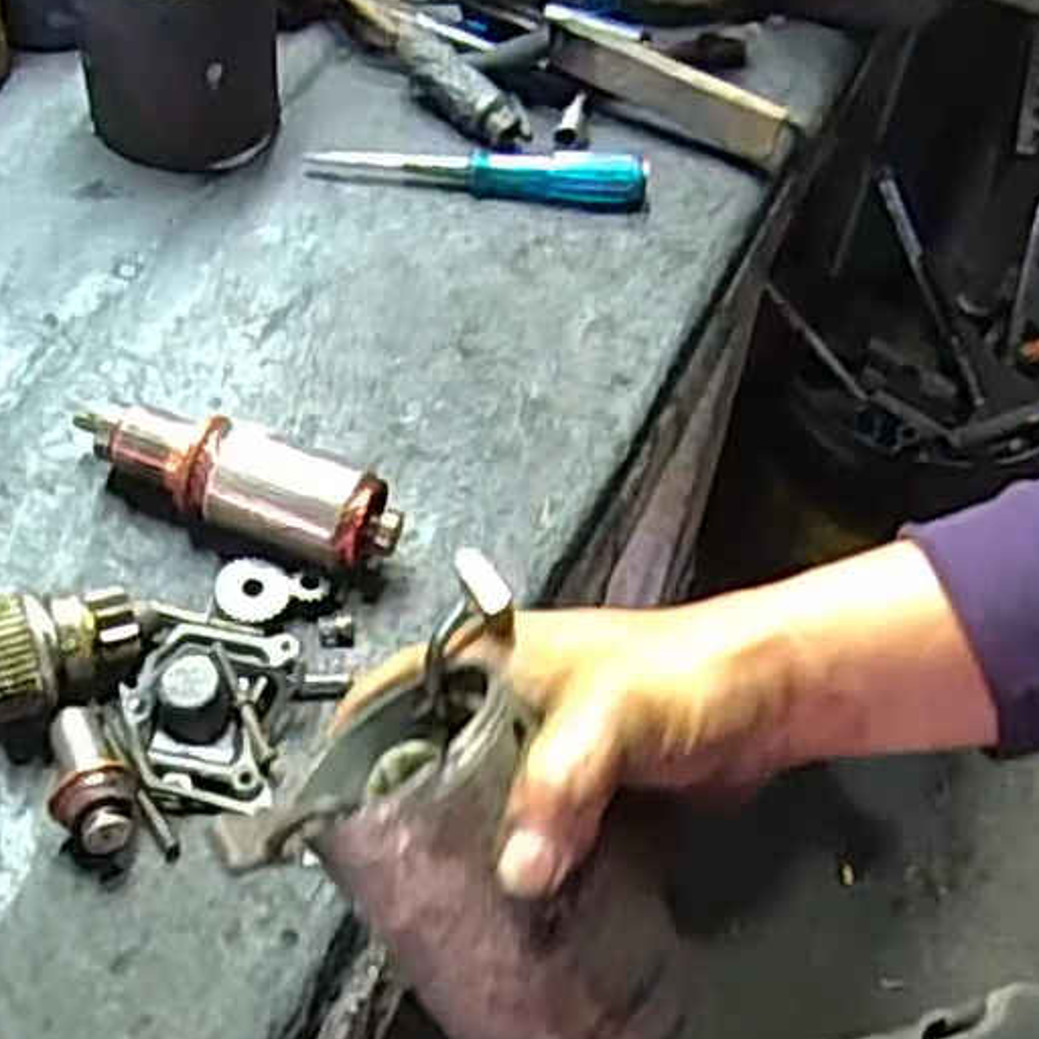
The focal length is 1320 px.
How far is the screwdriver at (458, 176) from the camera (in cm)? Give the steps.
Opposite edges: (312, 154), (646, 189)
True span parallel to the image plane: about 19.8 cm
Span in the image = sqrt((646 - 312)^2 + (189 - 154)^2) = 336 px
Depth = focal length * true span / span in the image = 1320 * 19.8 / 336 = 77.8 cm
